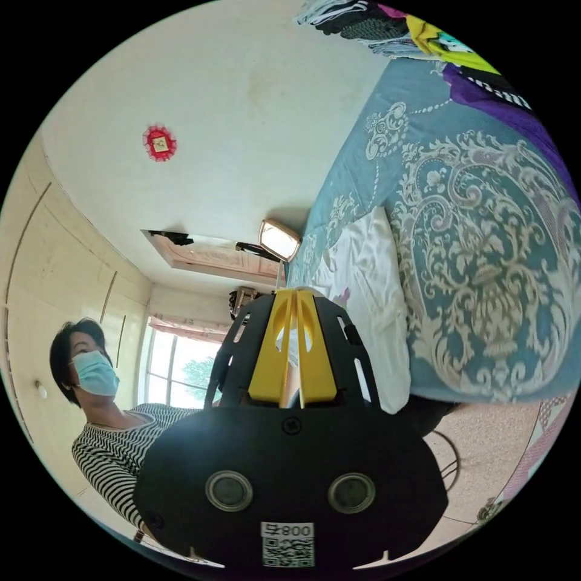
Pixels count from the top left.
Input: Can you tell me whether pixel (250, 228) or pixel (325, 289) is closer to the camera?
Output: pixel (325, 289)
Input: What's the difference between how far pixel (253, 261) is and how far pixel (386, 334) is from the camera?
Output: 216.6 cm
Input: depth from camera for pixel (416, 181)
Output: 27.9 cm
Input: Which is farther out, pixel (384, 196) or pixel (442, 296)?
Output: pixel (384, 196)
